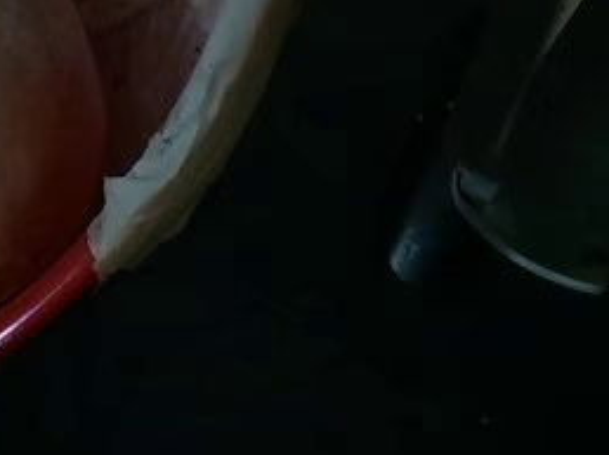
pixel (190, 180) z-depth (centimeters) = 8.4
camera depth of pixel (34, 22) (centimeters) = 10.7
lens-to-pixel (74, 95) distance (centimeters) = 11.1
